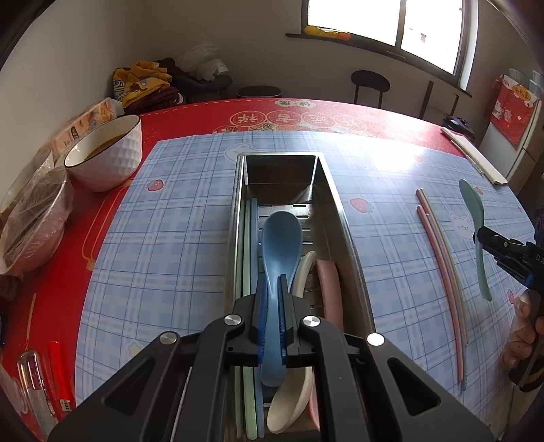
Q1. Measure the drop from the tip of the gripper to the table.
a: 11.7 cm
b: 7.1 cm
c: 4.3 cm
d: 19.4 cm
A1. c

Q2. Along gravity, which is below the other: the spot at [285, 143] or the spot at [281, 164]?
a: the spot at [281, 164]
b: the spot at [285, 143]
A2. b

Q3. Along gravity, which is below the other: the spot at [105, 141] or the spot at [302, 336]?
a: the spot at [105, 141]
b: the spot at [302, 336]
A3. a

